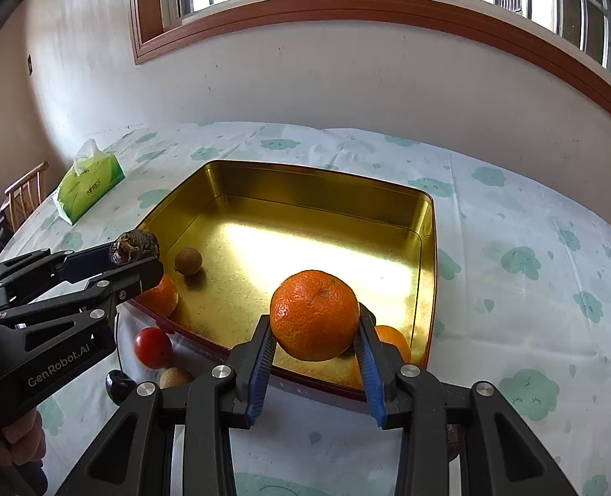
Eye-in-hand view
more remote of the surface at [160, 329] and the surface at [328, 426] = the surface at [160, 329]
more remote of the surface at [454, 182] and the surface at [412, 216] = the surface at [454, 182]
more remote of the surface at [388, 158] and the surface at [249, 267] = the surface at [388, 158]
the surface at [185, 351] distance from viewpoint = 167 mm
